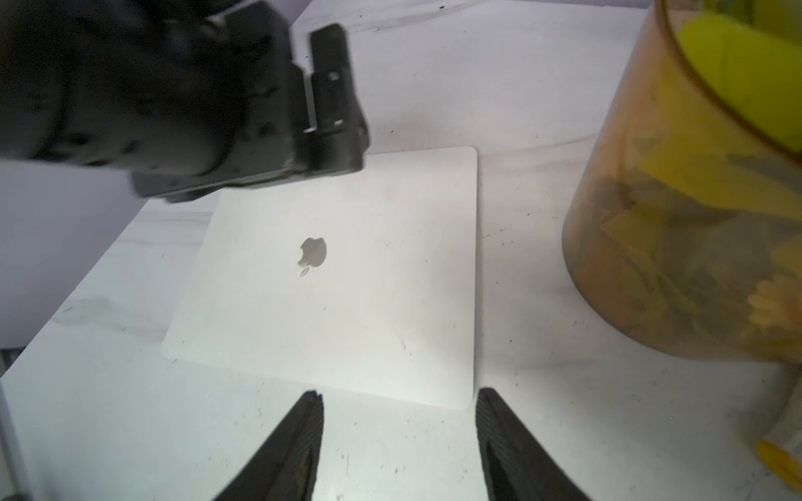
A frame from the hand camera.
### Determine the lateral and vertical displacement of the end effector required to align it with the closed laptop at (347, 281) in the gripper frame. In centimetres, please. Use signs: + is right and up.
-4.8, -5.8

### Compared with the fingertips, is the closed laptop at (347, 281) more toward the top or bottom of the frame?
top

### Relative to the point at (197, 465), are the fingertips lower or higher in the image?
higher

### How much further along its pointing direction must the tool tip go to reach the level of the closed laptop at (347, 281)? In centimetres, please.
15.9

